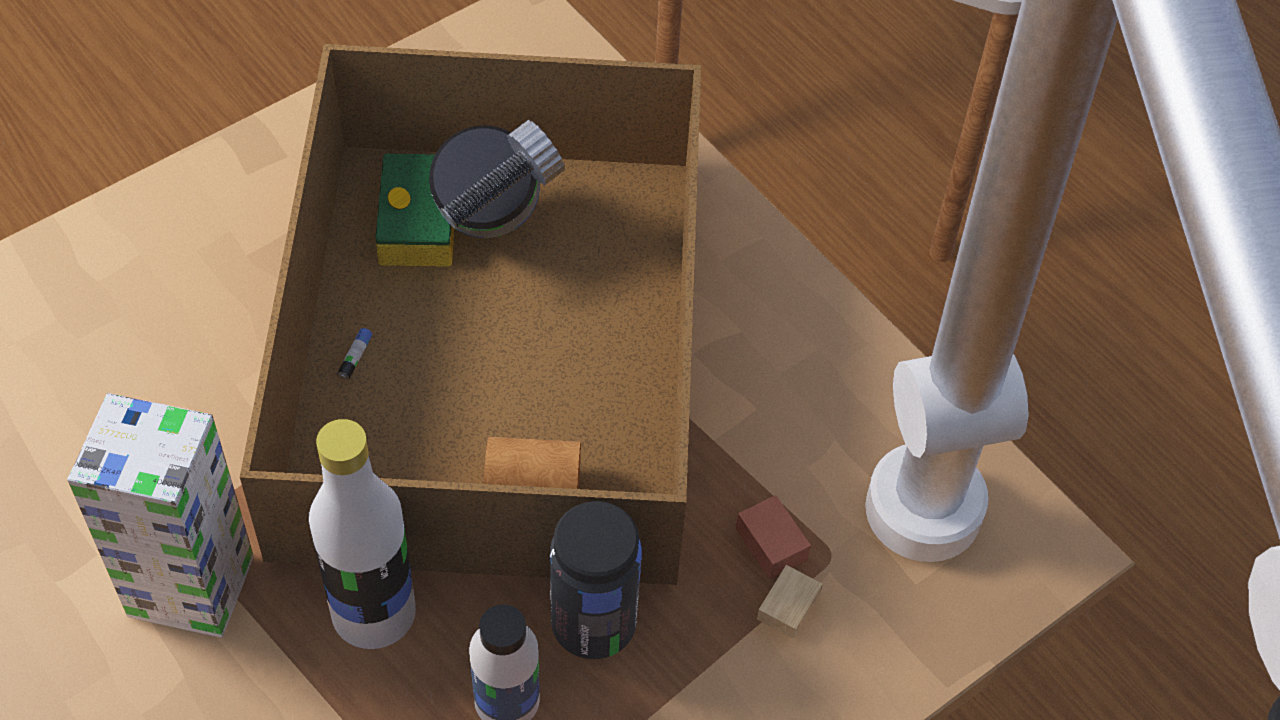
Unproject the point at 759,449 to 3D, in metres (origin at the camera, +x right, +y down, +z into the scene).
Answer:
(0.091, 0.068, 1.395)

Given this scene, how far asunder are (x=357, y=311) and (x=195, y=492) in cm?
31.5

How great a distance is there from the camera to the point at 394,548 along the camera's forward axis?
3.930ft

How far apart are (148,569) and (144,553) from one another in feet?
0.076

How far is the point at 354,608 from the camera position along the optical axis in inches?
48.78

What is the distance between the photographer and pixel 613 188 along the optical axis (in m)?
1.531

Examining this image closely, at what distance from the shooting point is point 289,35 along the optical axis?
2.485 metres

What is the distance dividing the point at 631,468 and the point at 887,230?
1035 mm

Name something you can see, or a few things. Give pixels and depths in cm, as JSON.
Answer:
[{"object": "coin", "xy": [399, 198], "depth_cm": 146.6}, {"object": "block", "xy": [772, 536], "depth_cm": 132.6}]

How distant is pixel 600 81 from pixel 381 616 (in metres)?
0.475

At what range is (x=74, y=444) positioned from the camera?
4.517 ft

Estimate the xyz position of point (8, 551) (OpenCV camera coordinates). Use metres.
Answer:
(-0.457, 0.139, 1.324)

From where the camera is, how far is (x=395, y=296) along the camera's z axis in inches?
57.50

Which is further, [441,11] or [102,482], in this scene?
[441,11]

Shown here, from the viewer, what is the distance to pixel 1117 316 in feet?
7.434

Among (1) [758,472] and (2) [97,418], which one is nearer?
(2) [97,418]

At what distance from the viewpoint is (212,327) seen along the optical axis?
56.75 inches
